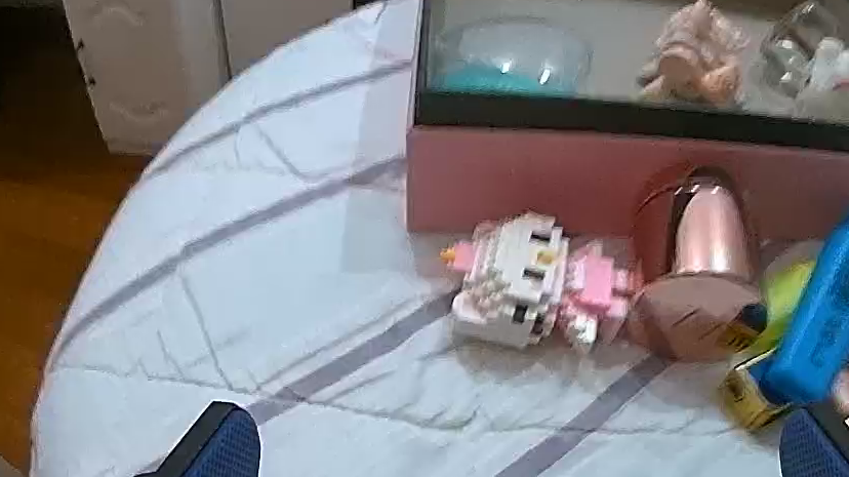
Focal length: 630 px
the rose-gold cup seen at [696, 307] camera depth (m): 0.189
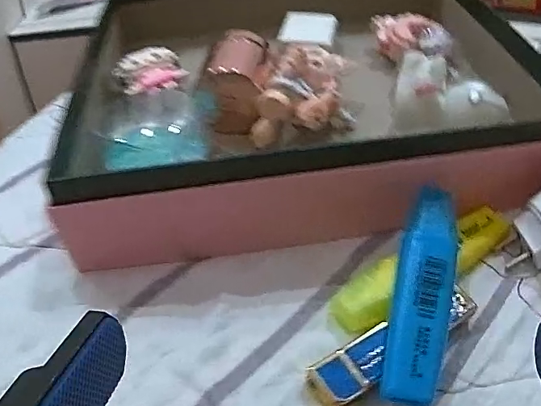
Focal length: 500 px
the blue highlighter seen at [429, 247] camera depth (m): 0.210
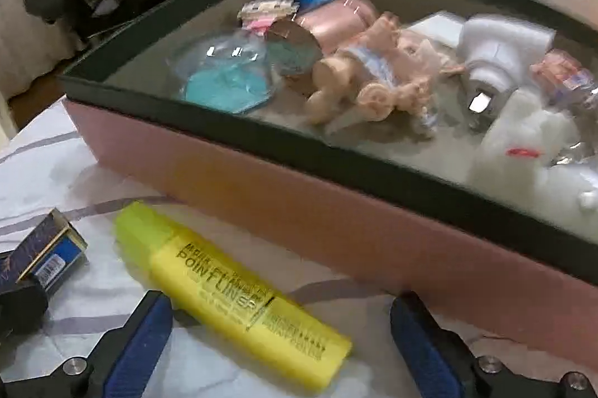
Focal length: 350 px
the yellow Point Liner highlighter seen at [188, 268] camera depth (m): 0.117
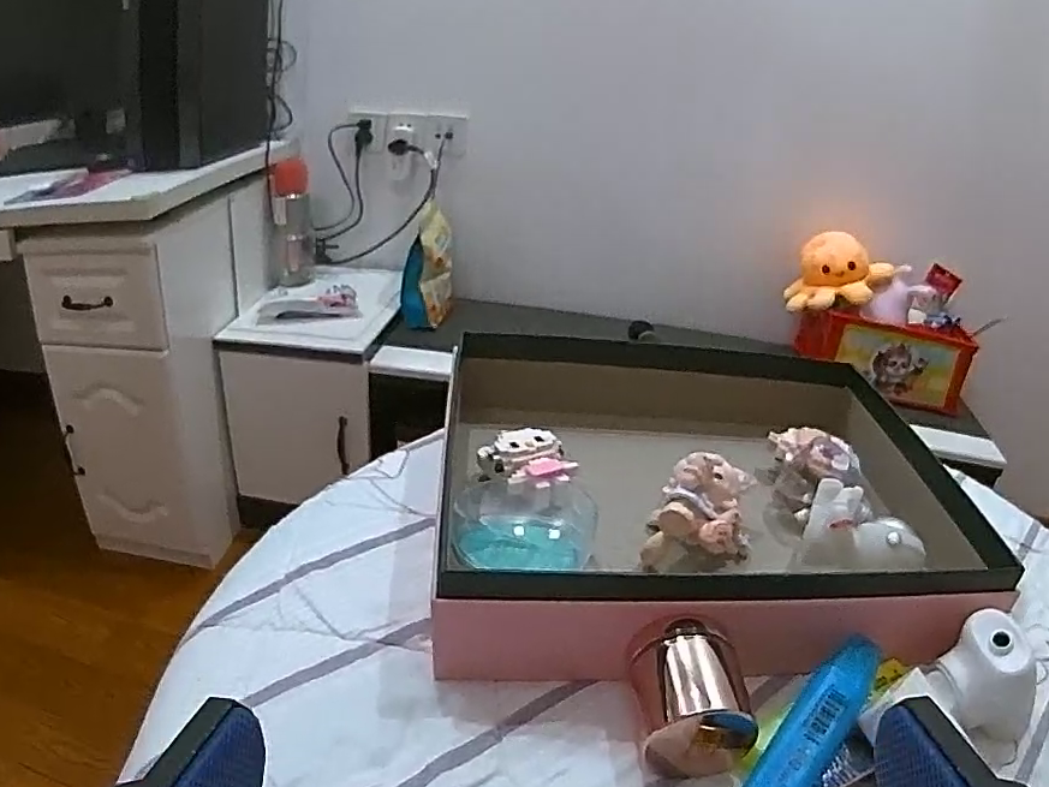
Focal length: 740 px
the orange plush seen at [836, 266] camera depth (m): 1.261
